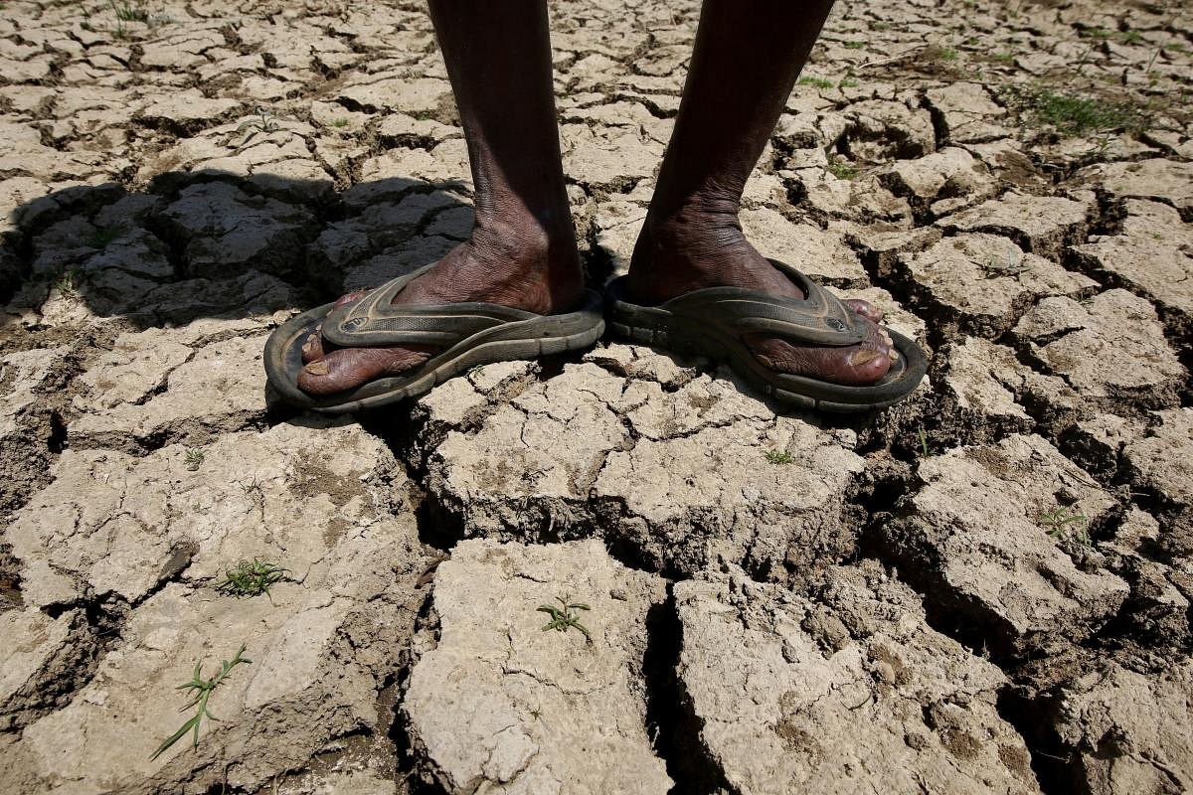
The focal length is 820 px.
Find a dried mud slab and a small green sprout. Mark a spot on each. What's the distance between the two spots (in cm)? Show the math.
Dried mud slab: at (649, 466), depth ≈ 57.3 cm
Small green sprout: at (201, 700), depth ≈ 46.5 cm
Gap in the image plane ≈ 28.8 cm
Depth gap = 57.3 − 46.5 = 10.8 cm
Straight-line distance = √(gap in the image plane² + depth gap²) = √(28.8² + 10.8²) = 30.8 cm
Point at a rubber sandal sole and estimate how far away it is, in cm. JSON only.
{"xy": [439, 364], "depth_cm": 61.0}
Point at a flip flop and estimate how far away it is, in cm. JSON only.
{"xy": [425, 328], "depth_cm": 58.3}
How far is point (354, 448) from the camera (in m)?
0.600
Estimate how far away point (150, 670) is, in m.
0.480
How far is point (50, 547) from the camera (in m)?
0.532
